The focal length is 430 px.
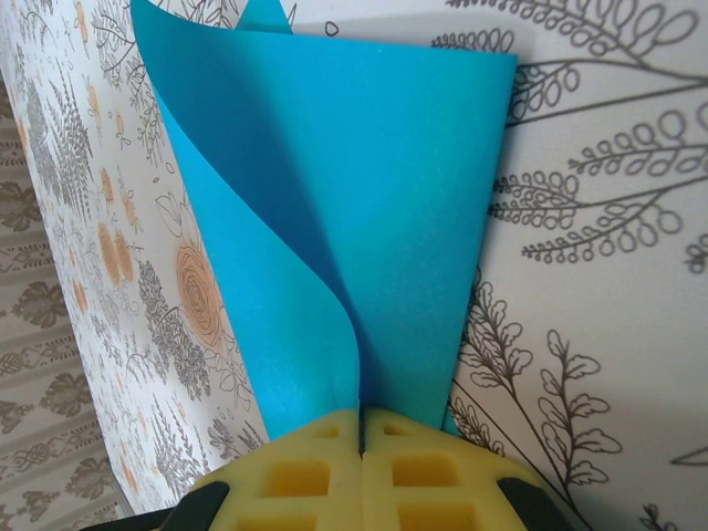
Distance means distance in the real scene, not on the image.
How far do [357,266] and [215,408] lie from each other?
0.430 feet

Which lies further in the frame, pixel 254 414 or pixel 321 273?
pixel 254 414

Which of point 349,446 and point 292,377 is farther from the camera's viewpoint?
point 292,377

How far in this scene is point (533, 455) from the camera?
6.5cm

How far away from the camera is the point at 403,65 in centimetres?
6.2

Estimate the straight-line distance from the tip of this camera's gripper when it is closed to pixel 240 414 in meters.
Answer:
0.079

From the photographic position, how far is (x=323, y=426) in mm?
81

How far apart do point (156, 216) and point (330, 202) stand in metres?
0.128

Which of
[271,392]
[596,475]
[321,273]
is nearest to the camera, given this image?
[596,475]

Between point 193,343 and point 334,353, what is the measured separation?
4.48 inches

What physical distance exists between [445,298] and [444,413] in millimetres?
23

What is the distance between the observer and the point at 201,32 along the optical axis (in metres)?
0.082

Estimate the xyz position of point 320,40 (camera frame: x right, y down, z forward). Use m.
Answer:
(-0.006, -0.037, 0.071)

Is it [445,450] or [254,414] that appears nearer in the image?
[445,450]

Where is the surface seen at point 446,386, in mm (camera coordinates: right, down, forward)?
(15, 21, 75)

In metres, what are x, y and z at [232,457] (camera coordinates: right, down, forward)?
(-0.051, 0.079, 0.176)

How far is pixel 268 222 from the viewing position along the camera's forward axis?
8.5 cm

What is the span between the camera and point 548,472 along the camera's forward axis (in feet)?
0.209

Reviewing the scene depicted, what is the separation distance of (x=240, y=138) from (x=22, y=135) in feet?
1.840

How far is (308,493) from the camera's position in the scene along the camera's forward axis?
71mm

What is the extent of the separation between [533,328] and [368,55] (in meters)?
0.047

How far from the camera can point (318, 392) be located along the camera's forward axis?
0.094 m

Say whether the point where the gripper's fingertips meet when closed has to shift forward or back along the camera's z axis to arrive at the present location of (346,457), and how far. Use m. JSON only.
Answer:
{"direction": "back", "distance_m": 0.024}

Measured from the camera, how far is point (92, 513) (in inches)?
26.65

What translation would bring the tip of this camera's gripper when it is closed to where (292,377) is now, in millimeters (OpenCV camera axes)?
(-16, -10, 5)

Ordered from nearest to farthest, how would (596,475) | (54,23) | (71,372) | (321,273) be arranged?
(596,475), (321,273), (54,23), (71,372)

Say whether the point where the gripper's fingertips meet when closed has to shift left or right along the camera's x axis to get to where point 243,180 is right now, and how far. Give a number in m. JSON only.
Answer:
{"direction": "left", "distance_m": 0.023}
